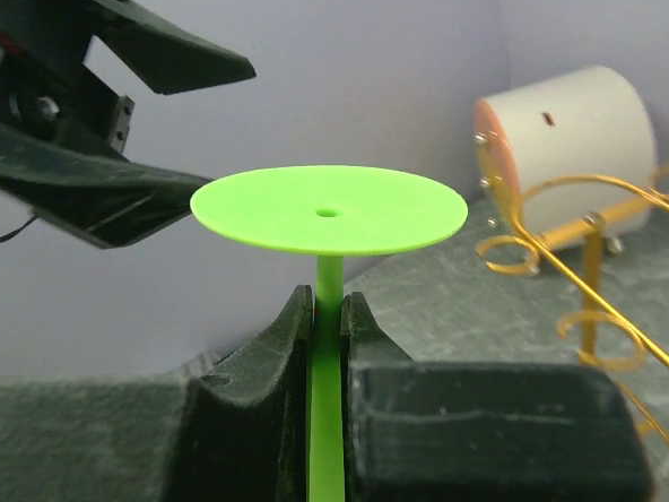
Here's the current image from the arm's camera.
The surface at [90, 114] closer than 100 mm to the lens? Answer: no
Find out if the surface at [320, 26] is farther than 300 mm from the camera Answer: yes
Please give distance of the surface at [349, 148] from the surface at [36, 205]. Answer: 568 mm
